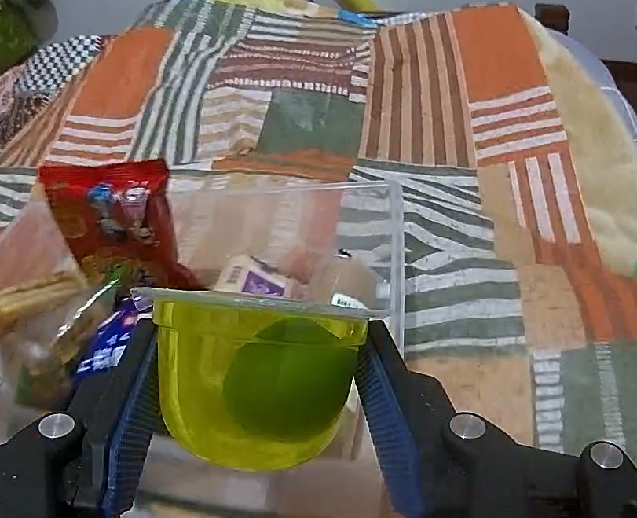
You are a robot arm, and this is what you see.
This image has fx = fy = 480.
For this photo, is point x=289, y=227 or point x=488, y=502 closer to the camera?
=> point x=488, y=502
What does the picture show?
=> A black and blue gripper holds a translucent yellow-green cup over a clear bin of packaged items, on a colorful patterned cloth.
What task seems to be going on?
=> The gripper seems to be moving a yellow-green cup into or out of a clear bin of packaged items.
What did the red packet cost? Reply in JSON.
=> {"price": null, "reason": "can't tell the price from the photo"}
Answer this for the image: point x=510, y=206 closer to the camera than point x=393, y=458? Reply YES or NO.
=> NO
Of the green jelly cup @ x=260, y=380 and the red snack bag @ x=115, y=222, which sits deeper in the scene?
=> red snack bag
